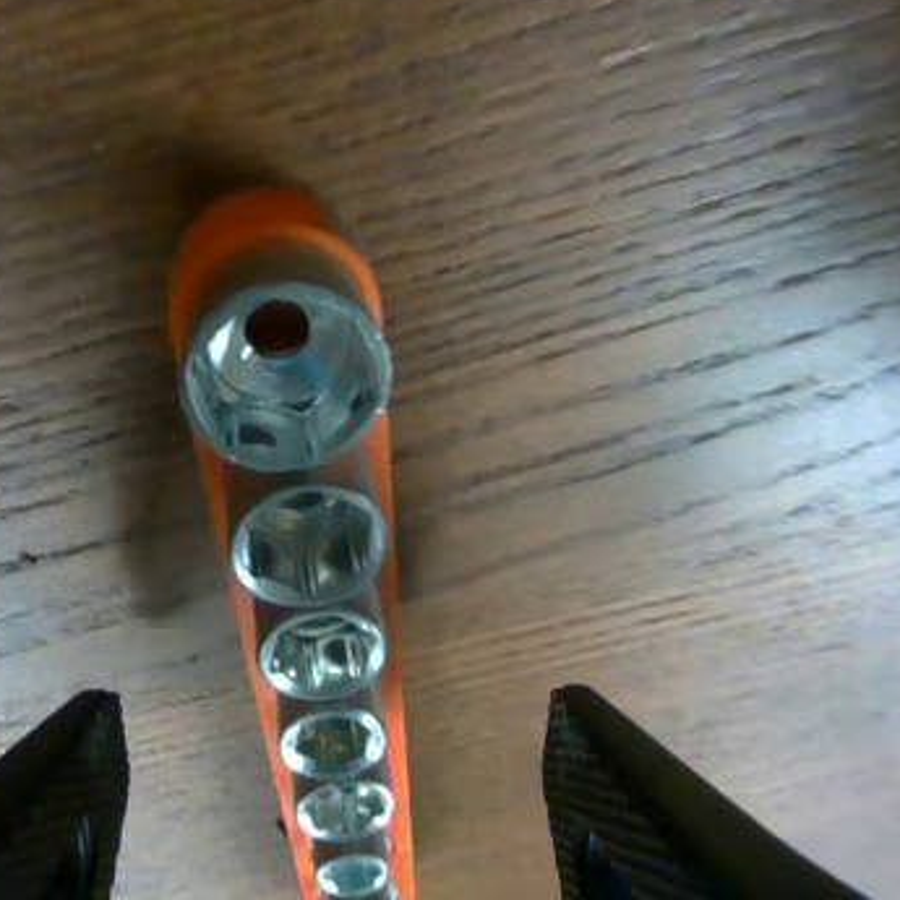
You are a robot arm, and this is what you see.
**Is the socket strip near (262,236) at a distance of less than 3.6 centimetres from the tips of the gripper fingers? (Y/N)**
N

